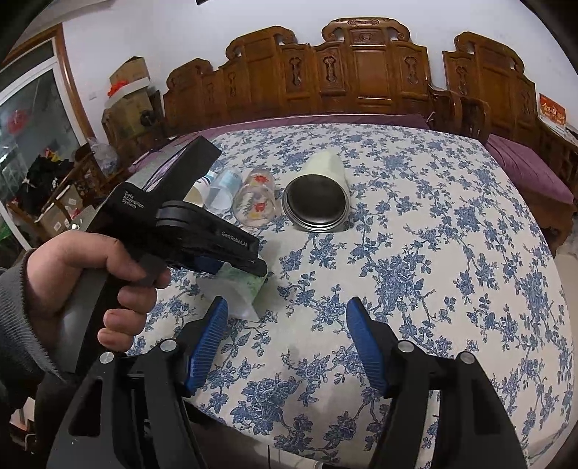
[request] Find the depth of the spot at pixel (306, 178). [cm] A rough figure will do. Digits only.
[reply] 28
[request] is the camera less than 210 centimetres away from the carved wooden bench at (362, 71)
(Y/N)
[reply] Y
[request] How far does the camera sit from the spot at pixel (125, 153), in cm? A rough figure will do. Digits only.
[reply] 145
[request] Depth to the spot at pixel (441, 267), please. [cm] A rough figure will do. Digits only.
[reply] 23
[request] Given 30 centimetres, is the spot at pixel (160, 245) nearer the camera than that? (Y/N)
[reply] Y
[request] Find the depth of the spot at pixel (165, 238). [cm] A rough figure will do. Digits only.
[reply] 14
